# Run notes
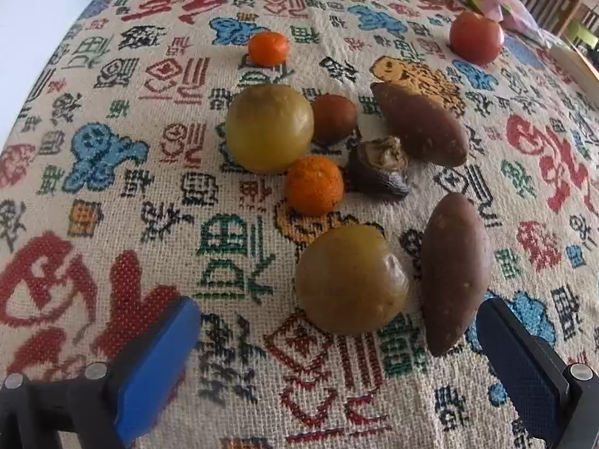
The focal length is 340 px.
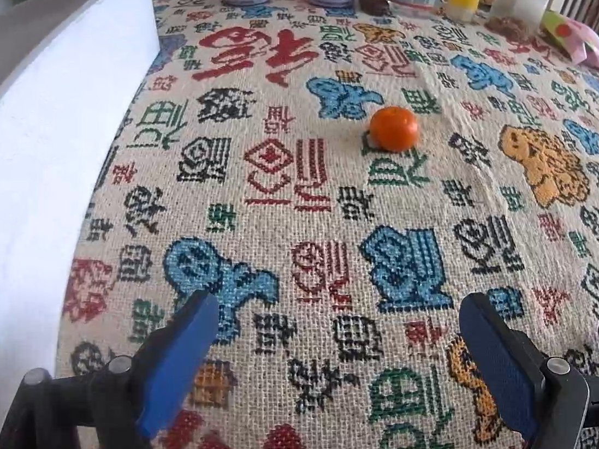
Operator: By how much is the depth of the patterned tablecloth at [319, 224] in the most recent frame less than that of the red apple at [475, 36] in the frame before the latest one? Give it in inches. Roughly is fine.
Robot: 6
